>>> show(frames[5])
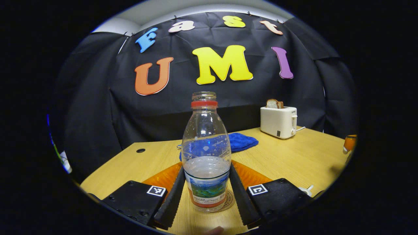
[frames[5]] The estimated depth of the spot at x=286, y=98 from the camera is 22.3 inches.
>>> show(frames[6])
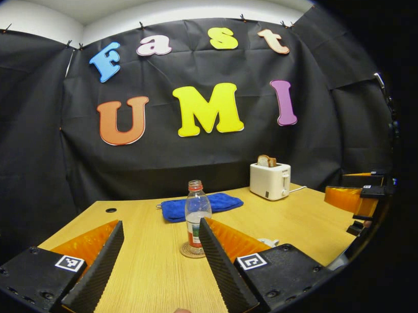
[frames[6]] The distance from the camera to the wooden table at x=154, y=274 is 10.0 inches.
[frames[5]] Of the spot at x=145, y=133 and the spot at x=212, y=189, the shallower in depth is the spot at x=212, y=189.
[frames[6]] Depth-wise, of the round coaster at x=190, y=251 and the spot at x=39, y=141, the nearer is the round coaster at x=190, y=251.
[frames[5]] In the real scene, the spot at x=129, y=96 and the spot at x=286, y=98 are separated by 41.7 inches, point to point.
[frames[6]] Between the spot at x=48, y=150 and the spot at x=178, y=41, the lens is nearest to the spot at x=48, y=150.
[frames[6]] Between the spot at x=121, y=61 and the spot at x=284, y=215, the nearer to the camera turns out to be the spot at x=284, y=215.
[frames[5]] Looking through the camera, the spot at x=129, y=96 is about 20.3 inches away.
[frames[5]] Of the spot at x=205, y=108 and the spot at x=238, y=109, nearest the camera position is the spot at x=205, y=108.
